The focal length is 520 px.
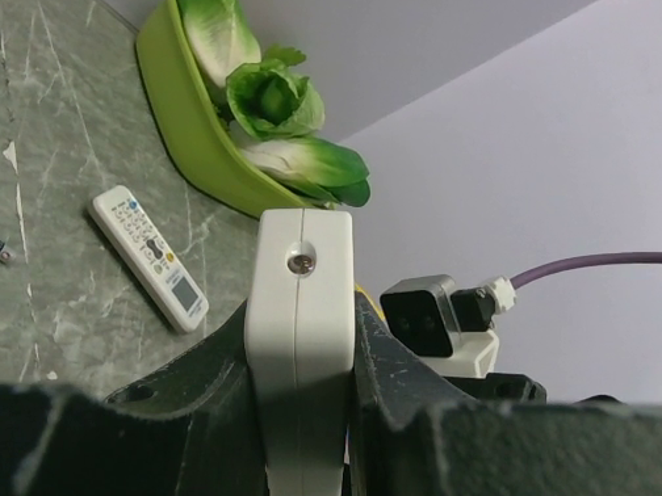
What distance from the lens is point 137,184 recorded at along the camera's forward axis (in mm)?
489

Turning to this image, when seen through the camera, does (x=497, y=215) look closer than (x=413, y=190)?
Yes

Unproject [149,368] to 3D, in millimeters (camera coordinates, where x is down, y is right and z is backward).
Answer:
(90, -136, -387)

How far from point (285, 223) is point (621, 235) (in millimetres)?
820

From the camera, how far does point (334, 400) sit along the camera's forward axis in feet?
0.340

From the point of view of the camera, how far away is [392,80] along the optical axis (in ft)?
2.982

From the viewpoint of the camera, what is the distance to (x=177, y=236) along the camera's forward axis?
0.512 metres

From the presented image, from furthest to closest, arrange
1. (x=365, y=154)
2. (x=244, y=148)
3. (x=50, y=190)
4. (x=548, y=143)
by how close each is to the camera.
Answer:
(x=365, y=154) → (x=548, y=143) → (x=244, y=148) → (x=50, y=190)

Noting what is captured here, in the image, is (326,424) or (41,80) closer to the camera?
(326,424)

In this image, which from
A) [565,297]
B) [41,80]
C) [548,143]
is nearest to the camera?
[41,80]

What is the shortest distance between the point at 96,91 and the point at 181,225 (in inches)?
6.02

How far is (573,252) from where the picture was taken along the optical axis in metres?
0.804

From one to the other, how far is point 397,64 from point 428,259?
34.0cm

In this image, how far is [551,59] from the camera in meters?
0.894

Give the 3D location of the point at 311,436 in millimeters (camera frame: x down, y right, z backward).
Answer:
(41, -4, -113)

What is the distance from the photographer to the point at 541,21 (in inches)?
34.97

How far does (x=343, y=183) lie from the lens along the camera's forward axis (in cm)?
66.5

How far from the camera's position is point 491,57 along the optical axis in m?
0.931

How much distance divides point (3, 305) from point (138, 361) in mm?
107

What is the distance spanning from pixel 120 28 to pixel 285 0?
8.94 inches

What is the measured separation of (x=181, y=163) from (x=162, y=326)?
21.3 centimetres

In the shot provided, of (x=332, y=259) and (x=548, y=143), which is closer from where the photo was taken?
(x=332, y=259)

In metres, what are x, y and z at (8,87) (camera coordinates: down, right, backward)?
(-0.123, -0.246, -0.388)
